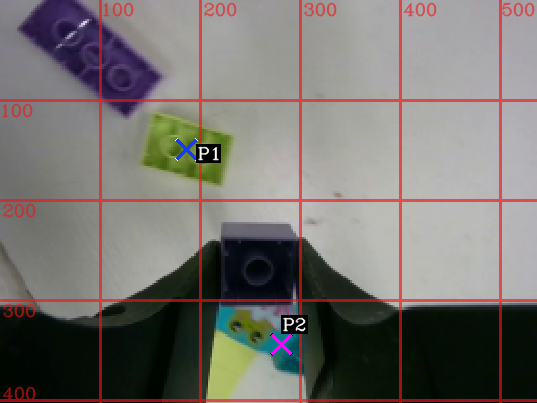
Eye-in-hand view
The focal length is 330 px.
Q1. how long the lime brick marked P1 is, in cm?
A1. 4.5

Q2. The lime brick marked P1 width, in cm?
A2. 3.0

